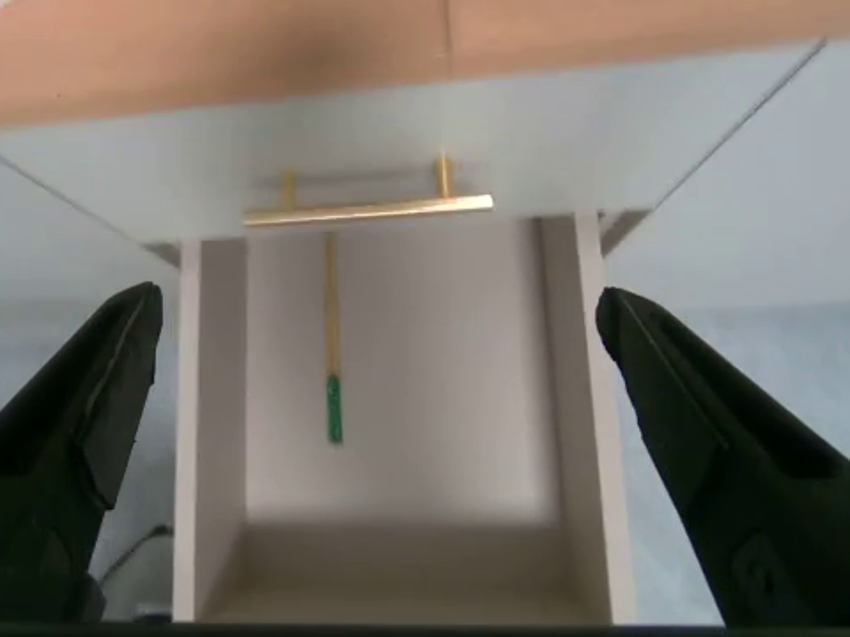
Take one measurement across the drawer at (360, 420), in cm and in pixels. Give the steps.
Real span ≈ 35.5 cm
Endpoints: (179, 420), (617, 420)
Apparent span = 617 − 179 = 438 px
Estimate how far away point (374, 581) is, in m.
0.58
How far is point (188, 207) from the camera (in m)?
0.41
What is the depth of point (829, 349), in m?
0.87
